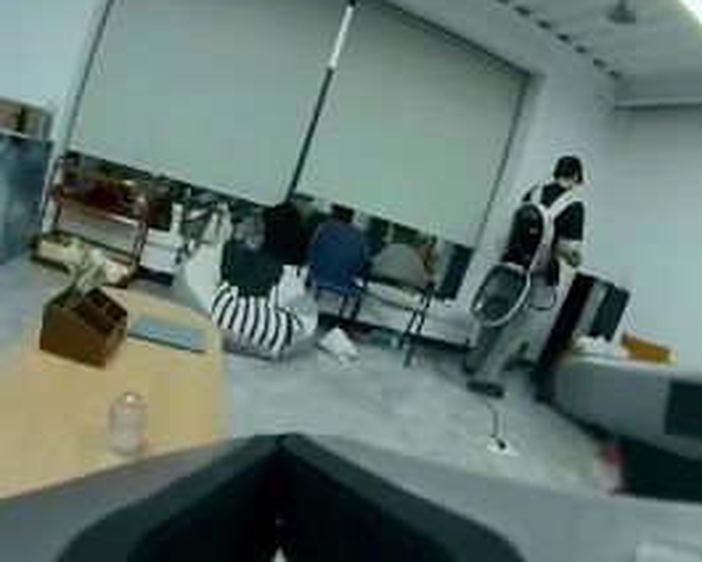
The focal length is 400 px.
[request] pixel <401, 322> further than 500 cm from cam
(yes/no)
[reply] no
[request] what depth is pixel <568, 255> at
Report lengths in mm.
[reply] 2399 mm from the camera.
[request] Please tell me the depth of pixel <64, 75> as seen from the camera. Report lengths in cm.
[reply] I'd estimate 193 cm.
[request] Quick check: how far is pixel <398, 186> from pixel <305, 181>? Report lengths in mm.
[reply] 722 mm or so.
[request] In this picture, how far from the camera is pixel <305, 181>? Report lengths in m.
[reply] Around 2.80 m.
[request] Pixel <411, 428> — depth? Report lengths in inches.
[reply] Maybe 79 in.
